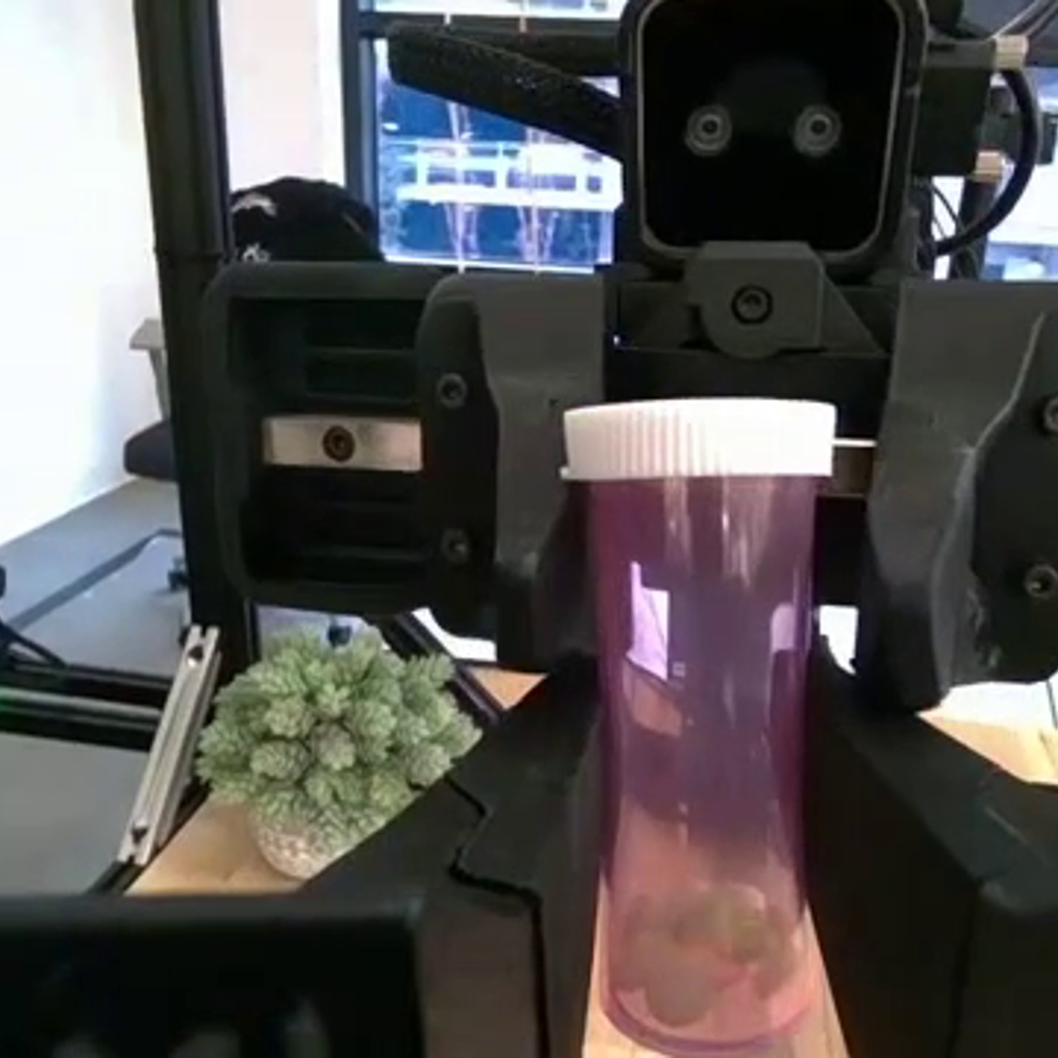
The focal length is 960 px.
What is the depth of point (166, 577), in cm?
292.8
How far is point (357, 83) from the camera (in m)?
3.361
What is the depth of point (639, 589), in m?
0.097
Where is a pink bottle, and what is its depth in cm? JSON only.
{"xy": [697, 471], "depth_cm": 9.4}
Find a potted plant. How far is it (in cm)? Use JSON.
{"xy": [339, 733], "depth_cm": 52.4}
